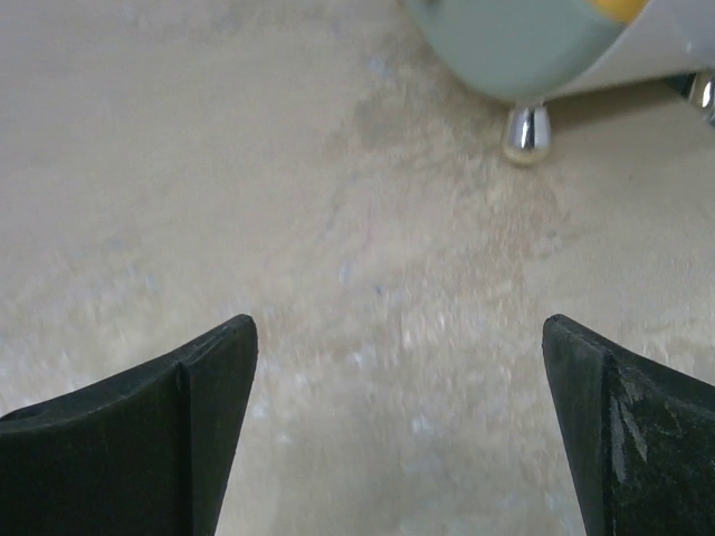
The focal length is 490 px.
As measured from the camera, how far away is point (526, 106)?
216mm

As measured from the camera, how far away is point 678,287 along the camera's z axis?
0.203 m

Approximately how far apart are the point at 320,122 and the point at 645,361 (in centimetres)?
21.4

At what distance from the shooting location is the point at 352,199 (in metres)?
0.240

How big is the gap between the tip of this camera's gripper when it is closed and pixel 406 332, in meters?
0.055

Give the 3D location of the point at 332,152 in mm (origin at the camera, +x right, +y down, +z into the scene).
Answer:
(-12, -60, 257)

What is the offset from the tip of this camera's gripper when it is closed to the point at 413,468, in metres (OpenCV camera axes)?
(0.008, 0.056, 0.026)

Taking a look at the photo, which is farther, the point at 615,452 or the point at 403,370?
the point at 403,370

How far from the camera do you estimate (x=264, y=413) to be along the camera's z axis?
19.0 centimetres

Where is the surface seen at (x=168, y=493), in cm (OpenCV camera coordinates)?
(-3.6, 4.3, 9.6)

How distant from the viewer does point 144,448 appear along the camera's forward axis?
0.088m

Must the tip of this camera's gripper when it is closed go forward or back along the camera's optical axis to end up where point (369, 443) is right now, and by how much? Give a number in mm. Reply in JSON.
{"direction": "forward", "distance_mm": 32}

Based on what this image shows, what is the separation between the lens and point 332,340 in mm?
203

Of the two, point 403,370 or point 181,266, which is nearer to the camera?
point 403,370

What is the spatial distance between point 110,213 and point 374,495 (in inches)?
7.12

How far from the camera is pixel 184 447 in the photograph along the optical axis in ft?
0.338

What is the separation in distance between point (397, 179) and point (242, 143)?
85 mm

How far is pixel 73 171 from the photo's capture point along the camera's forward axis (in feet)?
0.858

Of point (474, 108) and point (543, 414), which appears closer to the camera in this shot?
point (543, 414)

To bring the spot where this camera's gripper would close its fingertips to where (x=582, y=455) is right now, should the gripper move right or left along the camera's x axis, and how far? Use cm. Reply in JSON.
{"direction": "right", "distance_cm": 4.2}

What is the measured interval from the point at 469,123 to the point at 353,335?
13.7 cm

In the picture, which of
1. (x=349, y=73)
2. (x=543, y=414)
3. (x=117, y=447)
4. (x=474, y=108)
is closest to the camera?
(x=117, y=447)

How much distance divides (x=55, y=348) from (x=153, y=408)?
148 mm

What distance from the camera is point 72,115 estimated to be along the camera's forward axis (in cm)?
28.4

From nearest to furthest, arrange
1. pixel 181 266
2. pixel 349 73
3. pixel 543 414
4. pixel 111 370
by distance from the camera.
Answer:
pixel 543 414, pixel 111 370, pixel 181 266, pixel 349 73

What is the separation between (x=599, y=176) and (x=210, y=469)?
0.220 metres

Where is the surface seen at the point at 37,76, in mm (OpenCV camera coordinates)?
(-186, -112, 303)
